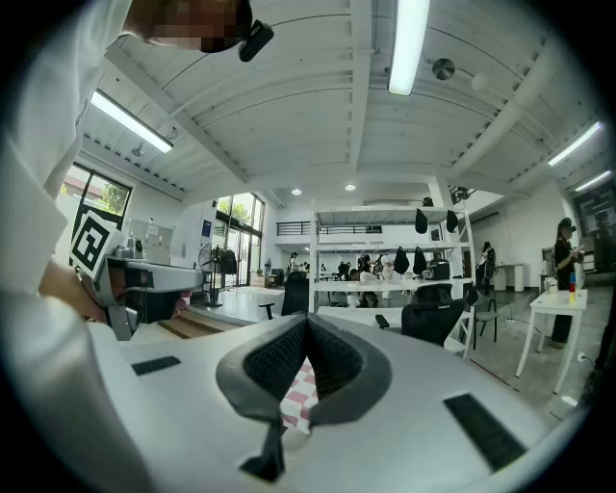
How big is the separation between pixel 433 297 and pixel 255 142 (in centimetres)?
251.9

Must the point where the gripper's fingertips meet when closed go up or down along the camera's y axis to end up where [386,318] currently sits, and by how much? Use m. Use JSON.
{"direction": "down", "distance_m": 0.745}

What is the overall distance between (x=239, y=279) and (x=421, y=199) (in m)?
8.657

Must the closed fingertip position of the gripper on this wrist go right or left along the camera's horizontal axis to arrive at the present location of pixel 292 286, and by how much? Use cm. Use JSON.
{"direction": "left", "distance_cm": 22.5}

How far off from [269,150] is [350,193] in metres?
5.066

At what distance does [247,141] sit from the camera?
1645mm

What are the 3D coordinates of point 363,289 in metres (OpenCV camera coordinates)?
(0.538, 0.433, 1.342)

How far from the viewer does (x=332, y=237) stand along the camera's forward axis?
269.89 inches

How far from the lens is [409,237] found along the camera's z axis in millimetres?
4855

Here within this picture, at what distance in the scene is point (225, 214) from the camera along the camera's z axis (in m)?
4.768

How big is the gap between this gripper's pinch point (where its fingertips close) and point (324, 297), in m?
4.328

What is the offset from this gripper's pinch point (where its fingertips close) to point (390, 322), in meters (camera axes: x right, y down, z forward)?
(0.832, 0.723, 1.146)

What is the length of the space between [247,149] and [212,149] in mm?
505

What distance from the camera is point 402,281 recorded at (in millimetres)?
1508

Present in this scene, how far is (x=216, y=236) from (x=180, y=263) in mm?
1763

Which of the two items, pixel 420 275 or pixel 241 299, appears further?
pixel 241 299

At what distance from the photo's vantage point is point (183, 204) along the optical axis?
2888 millimetres

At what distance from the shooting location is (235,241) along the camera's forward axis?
17.818 feet

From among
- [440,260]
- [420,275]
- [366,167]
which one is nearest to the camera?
[440,260]

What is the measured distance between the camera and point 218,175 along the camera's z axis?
7.817 ft

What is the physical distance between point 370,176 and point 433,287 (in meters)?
1.860

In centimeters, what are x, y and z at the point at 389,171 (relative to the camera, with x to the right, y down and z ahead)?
(124.7, -113.0, 193.5)

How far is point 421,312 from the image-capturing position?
0.764m

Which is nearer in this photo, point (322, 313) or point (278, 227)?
point (322, 313)

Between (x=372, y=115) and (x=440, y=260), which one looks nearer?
(x=372, y=115)

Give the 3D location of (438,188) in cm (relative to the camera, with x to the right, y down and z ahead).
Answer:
(201.8, -88.4, 172.5)

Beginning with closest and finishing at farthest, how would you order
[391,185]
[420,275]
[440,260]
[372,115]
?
[372,115] → [440,260] → [420,275] → [391,185]
